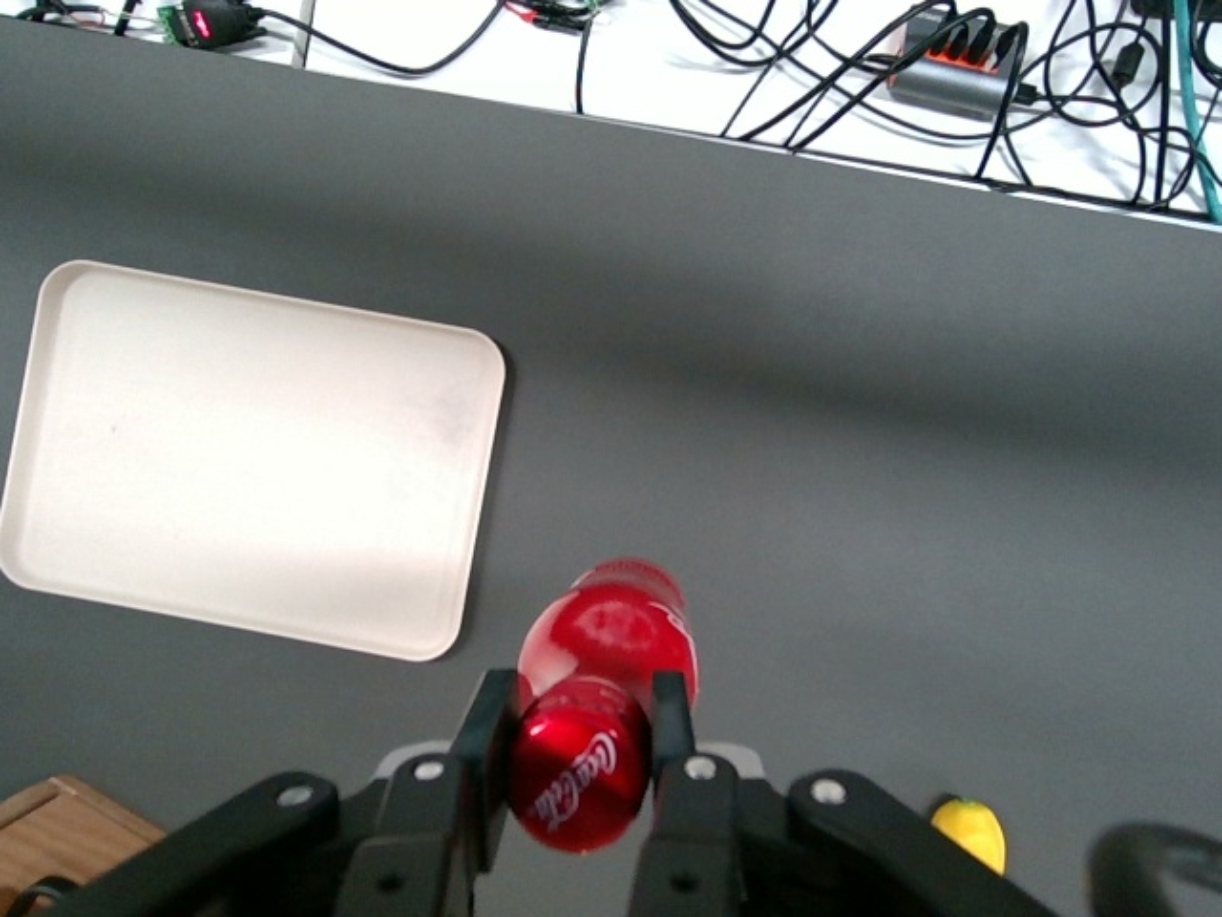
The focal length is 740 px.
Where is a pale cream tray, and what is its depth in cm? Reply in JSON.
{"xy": [249, 459], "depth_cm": 59.1}
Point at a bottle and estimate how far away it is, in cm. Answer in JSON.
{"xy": [596, 648], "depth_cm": 18.7}
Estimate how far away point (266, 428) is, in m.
0.591
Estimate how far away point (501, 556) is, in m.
0.590
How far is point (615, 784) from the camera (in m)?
0.132
